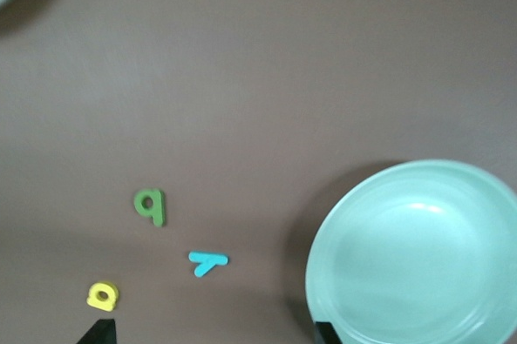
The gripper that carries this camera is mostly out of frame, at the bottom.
<question>The green plate seen at column 411, row 271: still ahead of the fingertips after they advance 9 centimeters in the direction they face?
Options: No | Yes</question>
<answer>Yes</answer>
<question>To grab the green plate seen at column 411, row 271, do I steer left or right?
Options: right | left</question>
<answer>right</answer>
